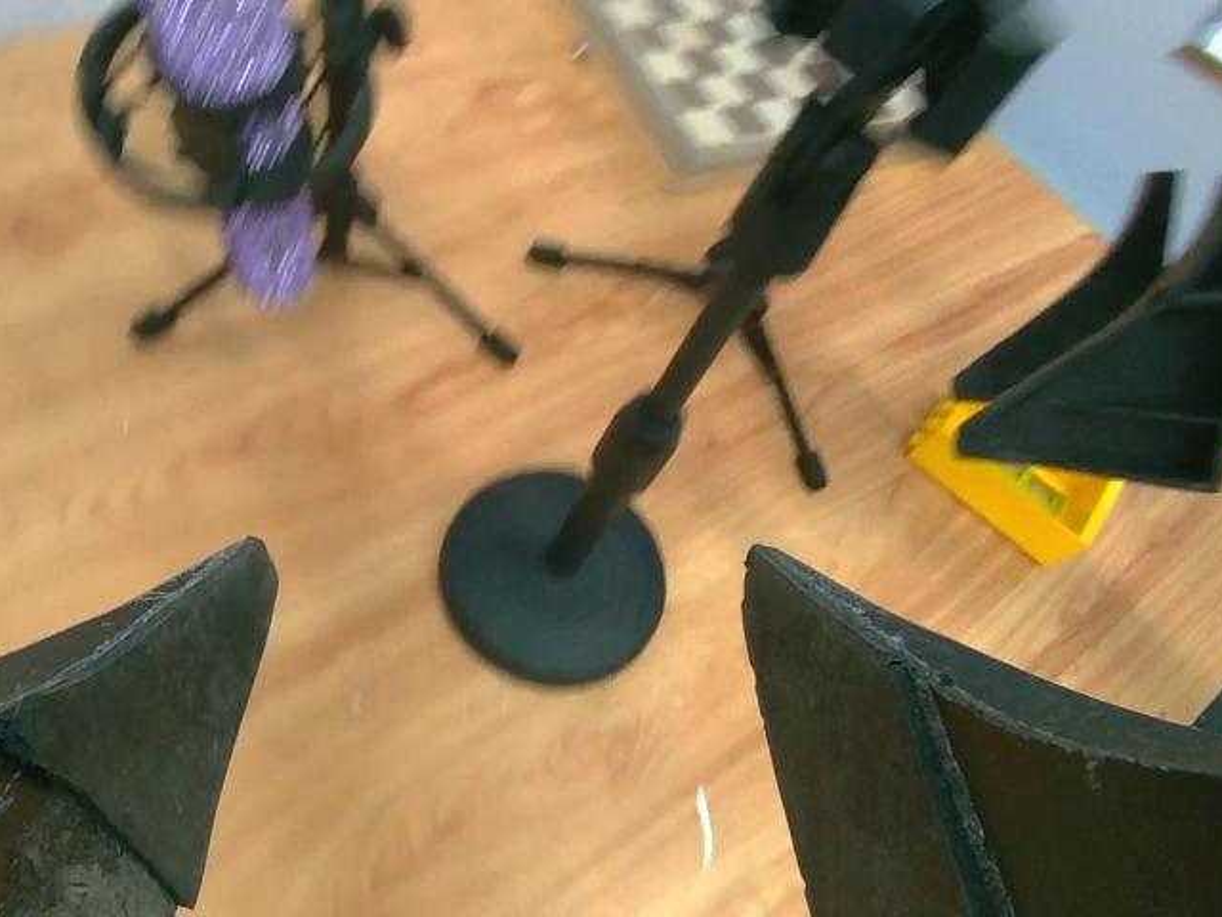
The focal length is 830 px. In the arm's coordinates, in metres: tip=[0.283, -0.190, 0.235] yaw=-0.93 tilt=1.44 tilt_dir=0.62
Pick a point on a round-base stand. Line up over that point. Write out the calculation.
Round-base stand: pixel (560, 629)
Spot straight below the gripper: (407, 789)
Offset right in the picture ~ 0.063 m
Offset up in the picture ~ 0.068 m
Picture right, in the arm's axes = (cos(yaw), sin(yaw)) = (cos(-0.93), sin(-0.93)) = (0.598, -0.802)
Picture up, in the arm's axes = (-sin(yaw), cos(yaw)) = (0.802, 0.598)
Move = offset right * picture right + offset up * picture up = 0.063 * (0.598, -0.802) + 0.068 * (0.802, 0.598) = (0.092, -0.010) m
New position = tip + move = (0.283, -0.190) + (0.092, -0.010) = (0.375, -0.200) m
Length of the move = sqrt(0.092**2 + (-0.010)**2) = 0.093 m
Lined up before moving (within 0.02 m)? 0.093 >= 0.02, so no
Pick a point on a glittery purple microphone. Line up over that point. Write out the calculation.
Glittery purple microphone: pixel (224, 42)
Spot straight below the gripper: (407, 789)
Offset right in the picture ~ -0.082 m
Offset up in the picture ~ 0.169 m
Picture right, in the arm's axes = (cos(yaw), sin(yaw)) = (cos(-0.93), sin(-0.93)) = (0.598, -0.802)
Picture up, in the arm's axes = (-sin(yaw), cos(yaw)) = (0.802, 0.598)
Move = offset right * picture right + offset up * picture up = -0.082 * (0.598, -0.802) + 0.169 * (0.802, 0.598) = (0.087, 0.167) m
New position = tip + move = (0.283, -0.190) + (0.087, 0.167) = (0.370, -0.023) m
Length of the move = sqrt(0.087**2 + 0.167**2) = 0.188 m
Lined up before moving (within 0.02 m)? 0.188 >= 0.02, so no
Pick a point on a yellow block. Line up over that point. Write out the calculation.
Yellow block: pixel (1045, 505)
Spot straight below the gripper: (407, 789)
Offset right in the picture ~ 0.351 m
Offset up in the picture ~ 0.164 m
Picture right, in the arm's axes = (cos(yaw), sin(yaw)) = (cos(-0.93), sin(-0.93)) = (0.598, -0.802)
Picture up, in the arm's axes = (-sin(yaw), cos(yaw)) = (0.802, 0.598)
Move = offset right * picture right + offset up * picture up = 0.351 * (0.598, -0.802) + 0.164 * (0.802, 0.598) = (0.341, -0.183) m
New position = tip + move = (0.283, -0.190) + (0.341, -0.183) = (0.624, -0.373) m
Length of the move = sqrt(0.341**2 + (-0.183)**2) = 0.387 m
Lined up before moving (within 0.02 m)? 0.387 >= 0.02, so no
